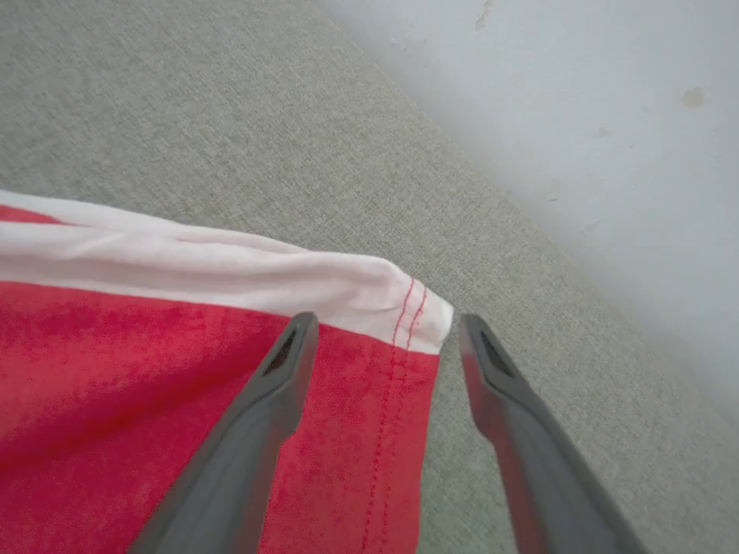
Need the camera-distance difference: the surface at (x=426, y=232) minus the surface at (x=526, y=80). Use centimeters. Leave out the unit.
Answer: -8.9
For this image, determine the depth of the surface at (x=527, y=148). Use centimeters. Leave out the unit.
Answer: 27.9
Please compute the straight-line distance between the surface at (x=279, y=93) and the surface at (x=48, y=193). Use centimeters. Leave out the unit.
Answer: 10.5
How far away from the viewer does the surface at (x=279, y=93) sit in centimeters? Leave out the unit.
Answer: 18.9
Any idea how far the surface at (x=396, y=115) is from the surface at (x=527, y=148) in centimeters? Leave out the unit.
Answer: 12.9
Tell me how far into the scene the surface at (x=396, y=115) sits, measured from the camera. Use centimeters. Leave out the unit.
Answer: 20.1
